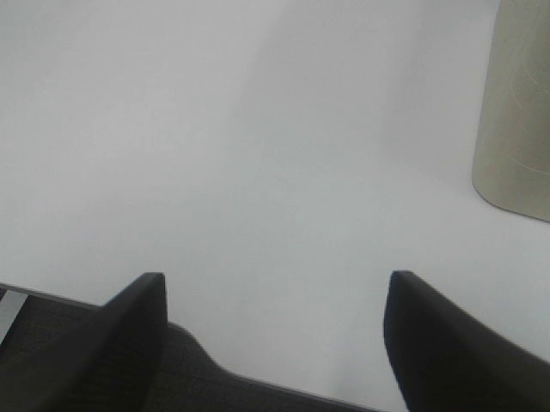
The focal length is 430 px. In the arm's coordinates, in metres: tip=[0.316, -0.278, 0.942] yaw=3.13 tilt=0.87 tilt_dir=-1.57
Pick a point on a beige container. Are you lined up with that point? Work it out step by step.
Beige container: at (516, 112)
Spot straight below the gripper: (271, 379)
Offset right in the picture ≈ 0.167 m
Offset up in the picture ≈ 0.159 m
Picture right, in the arm's axes = (cos(yaw), sin(yaw)) = (cos(3.13), sin(3.13)) = (-1.000, 0.012)
Picture up, in the arm's axes = (-sin(yaw), cos(yaw)) = (-0.012, -1.000)
Move = offset right × picture right + offset up × picture up = 0.167 × (-1.000, 0.012) + 0.159 × (-0.012, -1.000) = (-0.169, -0.157) m
Target = tip + move = (0.316, -0.278) + (-0.169, -0.157) = (0.147, -0.435) m
Length of the move = √((-0.169)² + (-0.157)²) = 0.231 m
Lined up (within 0.02 m)? 0.231 ≥ 0.02, so no
